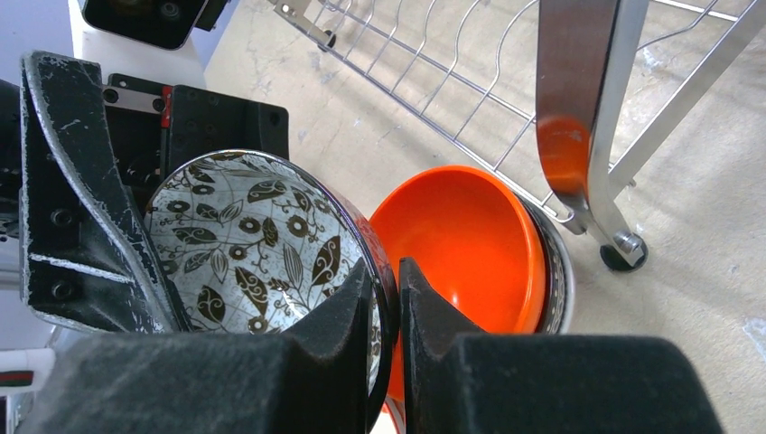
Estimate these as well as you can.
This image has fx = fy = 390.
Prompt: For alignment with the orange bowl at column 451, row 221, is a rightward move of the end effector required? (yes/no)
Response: Yes.

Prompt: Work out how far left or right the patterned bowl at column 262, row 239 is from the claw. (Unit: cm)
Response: 5.4 left

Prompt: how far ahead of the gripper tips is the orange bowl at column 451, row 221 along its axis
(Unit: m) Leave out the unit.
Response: 0.054

